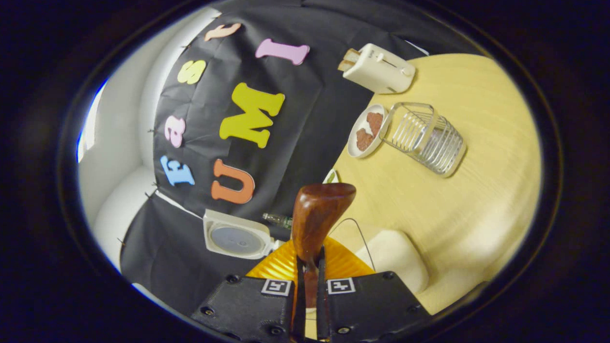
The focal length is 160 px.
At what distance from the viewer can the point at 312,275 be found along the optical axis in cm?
8.5

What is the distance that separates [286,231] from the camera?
97.7 cm

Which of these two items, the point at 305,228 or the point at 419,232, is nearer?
the point at 305,228

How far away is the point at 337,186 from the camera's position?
3.26 inches

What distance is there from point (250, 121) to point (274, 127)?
0.145 metres

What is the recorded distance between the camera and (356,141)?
22.37 inches

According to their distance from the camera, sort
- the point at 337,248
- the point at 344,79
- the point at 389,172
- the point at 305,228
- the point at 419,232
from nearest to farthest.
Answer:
1. the point at 305,228
2. the point at 337,248
3. the point at 419,232
4. the point at 389,172
5. the point at 344,79

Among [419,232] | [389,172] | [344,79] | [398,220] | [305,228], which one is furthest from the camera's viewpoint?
[344,79]

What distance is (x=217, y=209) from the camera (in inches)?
36.54

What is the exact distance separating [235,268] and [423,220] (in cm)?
119.1

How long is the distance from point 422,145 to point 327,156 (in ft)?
2.249

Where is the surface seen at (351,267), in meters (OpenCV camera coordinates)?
(0.030, 0.069, 0.079)

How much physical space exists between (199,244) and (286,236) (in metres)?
0.725

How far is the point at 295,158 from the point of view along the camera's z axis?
85.0 centimetres

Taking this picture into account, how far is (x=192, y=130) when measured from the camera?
2.499 ft

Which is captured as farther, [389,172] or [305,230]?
[389,172]

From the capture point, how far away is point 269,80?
2.257ft

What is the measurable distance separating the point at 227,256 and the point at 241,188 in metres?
0.630

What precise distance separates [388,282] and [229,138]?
938mm

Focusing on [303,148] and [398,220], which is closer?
[398,220]

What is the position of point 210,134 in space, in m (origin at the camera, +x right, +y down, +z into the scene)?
(-0.567, -0.254, 0.784)

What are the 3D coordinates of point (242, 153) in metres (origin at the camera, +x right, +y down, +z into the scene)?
(-0.366, -0.121, 0.851)

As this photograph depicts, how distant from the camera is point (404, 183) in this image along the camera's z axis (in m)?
0.272
